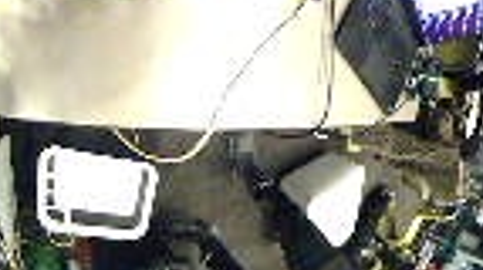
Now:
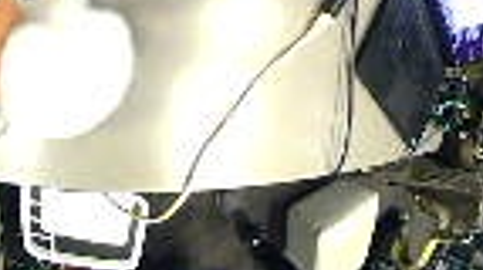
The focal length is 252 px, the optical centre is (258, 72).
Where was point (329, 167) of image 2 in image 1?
[314, 121]
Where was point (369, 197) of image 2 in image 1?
[356, 169]
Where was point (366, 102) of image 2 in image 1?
[344, 70]
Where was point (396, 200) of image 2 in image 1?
[382, 176]
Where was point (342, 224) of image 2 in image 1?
[331, 193]
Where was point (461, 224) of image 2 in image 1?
[442, 194]
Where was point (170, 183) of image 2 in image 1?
[199, 123]
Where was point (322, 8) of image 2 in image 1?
out of view
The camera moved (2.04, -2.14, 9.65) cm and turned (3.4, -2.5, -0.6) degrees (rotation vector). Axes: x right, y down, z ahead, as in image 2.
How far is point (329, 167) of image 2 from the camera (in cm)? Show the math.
Match in image 1: (314, 121)
Lens distortion: too large to triangulate
Estimated depth ≈ 35.8 cm
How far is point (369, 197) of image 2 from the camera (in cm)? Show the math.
Match in image 1: (356, 169)
Lens distortion: too large to triangulate
Estimated depth ≈ 117.2 cm
